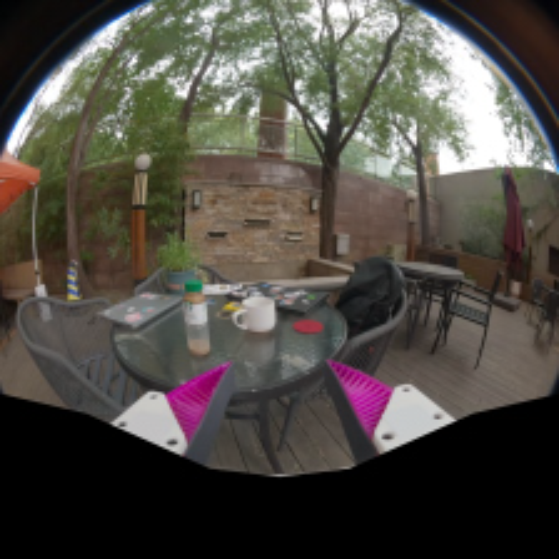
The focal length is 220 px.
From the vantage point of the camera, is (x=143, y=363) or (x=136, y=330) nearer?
(x=143, y=363)

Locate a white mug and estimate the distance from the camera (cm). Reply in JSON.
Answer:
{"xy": [258, 313], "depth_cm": 54.8}

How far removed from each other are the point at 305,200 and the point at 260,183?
929 mm

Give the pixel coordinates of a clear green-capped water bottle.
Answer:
[195, 315]

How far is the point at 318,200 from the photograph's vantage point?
398.1 cm

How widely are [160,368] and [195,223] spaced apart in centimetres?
312.6

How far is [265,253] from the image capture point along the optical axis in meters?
3.76

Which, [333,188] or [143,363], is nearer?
[143,363]

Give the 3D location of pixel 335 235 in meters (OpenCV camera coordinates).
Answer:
(1.148, -0.879, 4.339)

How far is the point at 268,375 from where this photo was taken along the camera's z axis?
391mm

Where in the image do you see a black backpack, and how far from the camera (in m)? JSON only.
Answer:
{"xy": [375, 298], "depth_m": 0.772}

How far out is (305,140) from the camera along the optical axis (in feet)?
11.90

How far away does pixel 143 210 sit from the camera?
2.00 m

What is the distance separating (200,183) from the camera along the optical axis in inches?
118.81

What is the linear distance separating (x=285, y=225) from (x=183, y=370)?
11.926 feet

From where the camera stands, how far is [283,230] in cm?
381.6

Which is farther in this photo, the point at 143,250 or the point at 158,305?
the point at 143,250

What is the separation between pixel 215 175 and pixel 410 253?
4.27 metres

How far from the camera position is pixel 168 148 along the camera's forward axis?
210.8 cm

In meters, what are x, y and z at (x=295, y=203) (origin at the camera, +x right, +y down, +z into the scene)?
(0.289, -1.366, 3.804)
